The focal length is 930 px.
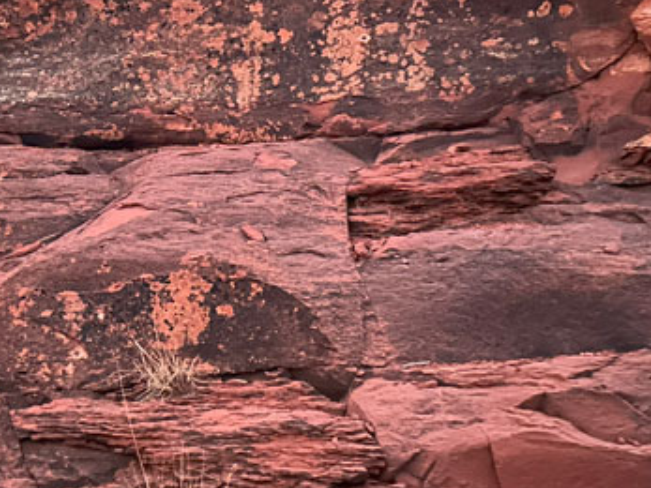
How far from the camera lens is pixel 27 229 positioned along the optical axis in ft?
16.1

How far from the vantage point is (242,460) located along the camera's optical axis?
13.3 ft

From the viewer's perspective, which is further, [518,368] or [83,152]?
[83,152]

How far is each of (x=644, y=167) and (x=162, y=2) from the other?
2943 mm

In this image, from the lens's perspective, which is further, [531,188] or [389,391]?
[531,188]

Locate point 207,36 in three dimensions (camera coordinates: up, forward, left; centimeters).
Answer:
(129, 564, 73)

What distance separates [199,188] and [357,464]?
1808 millimetres

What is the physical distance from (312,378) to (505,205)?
1.51 m

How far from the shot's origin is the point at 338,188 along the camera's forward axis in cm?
524

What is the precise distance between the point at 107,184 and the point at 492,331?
222 centimetres

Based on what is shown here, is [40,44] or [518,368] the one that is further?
[40,44]

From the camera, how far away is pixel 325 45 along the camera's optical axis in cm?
568

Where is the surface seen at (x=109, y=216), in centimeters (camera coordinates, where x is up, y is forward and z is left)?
(14, 491, 116)

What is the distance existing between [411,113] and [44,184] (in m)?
2.21

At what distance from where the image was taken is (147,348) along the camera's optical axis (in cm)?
446

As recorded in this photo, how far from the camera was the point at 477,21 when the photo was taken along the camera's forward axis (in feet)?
19.0

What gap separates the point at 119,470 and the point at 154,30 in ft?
9.16

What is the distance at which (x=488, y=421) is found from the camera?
165 inches

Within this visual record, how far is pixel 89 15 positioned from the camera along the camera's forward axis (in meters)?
5.63

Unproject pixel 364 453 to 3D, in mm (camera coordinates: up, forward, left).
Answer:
(-868, 4069, -148)

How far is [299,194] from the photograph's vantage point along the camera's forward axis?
203 inches
